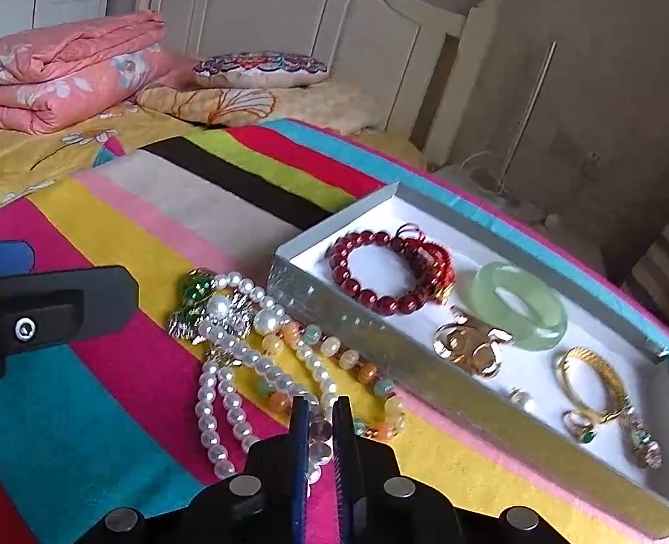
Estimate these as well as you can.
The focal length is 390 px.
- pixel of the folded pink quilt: x=59, y=71
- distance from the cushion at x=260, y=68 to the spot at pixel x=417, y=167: 47 cm
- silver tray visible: true
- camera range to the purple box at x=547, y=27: not in the image
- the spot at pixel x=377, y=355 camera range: 18 cm
